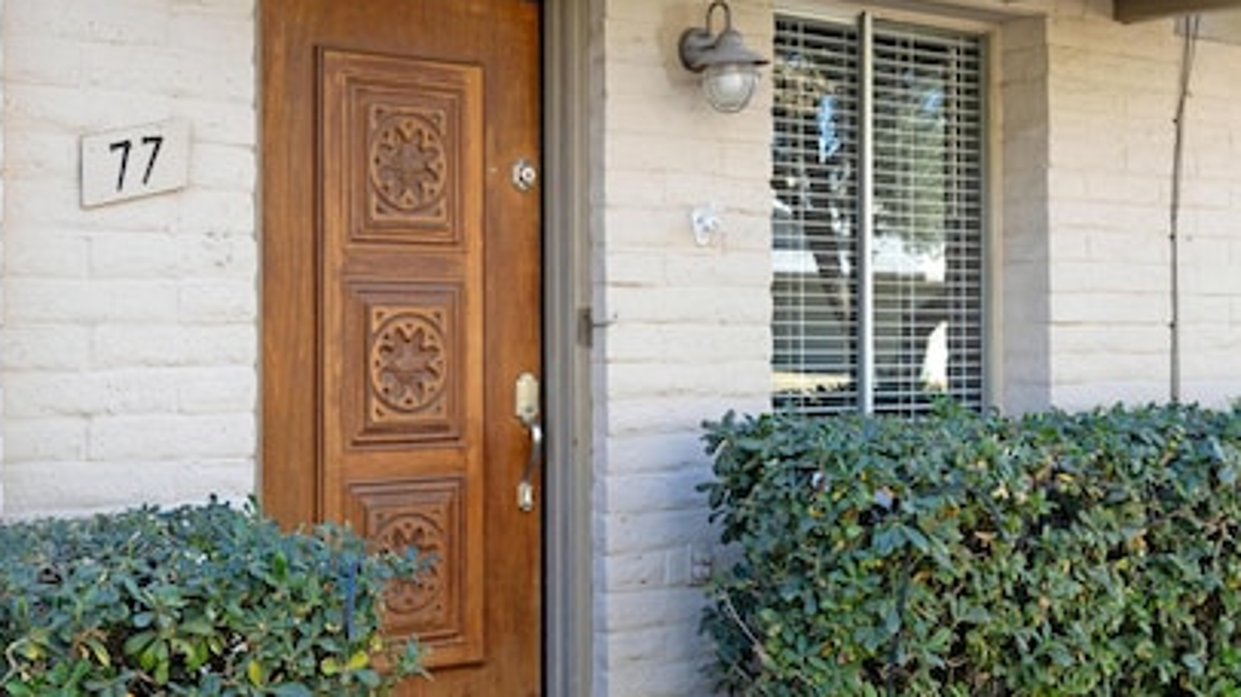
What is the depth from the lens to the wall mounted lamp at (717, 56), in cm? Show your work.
Edges: (691, 26), (746, 107)
True span parallel to the image plane ≈ 30.6 cm
Span in the image = √((746 − 691)² + (107 − 26)²) = 98 px
Focal length ≈ 1510 px
Distance = focal length × true span / span in the image = 1510 × 30.6 / 98 = 471.5 cm
